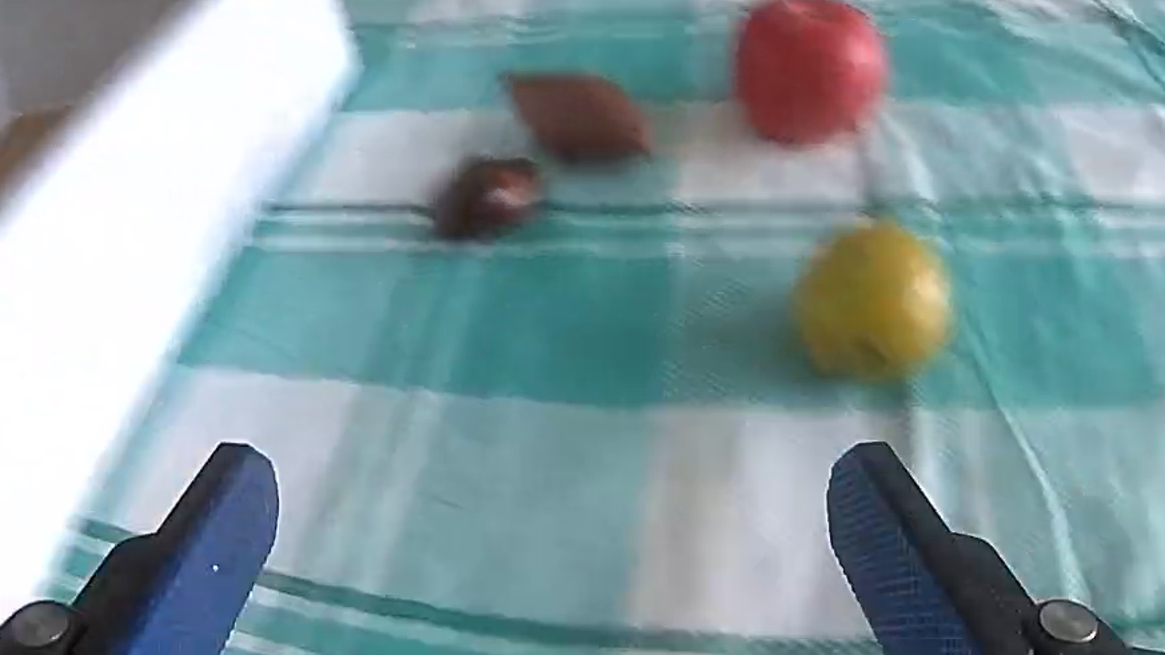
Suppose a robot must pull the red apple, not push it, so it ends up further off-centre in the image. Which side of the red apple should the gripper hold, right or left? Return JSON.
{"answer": "right"}

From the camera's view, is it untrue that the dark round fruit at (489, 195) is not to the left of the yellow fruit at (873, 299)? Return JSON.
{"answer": "yes"}

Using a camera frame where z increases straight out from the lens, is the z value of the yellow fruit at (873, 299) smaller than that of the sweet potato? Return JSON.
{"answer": "yes"}

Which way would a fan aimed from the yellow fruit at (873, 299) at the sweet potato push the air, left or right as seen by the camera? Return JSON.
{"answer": "left"}

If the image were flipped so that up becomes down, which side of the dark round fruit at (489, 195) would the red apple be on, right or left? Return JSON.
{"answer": "right"}

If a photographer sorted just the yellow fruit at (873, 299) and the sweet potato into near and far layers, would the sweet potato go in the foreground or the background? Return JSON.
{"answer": "the background"}

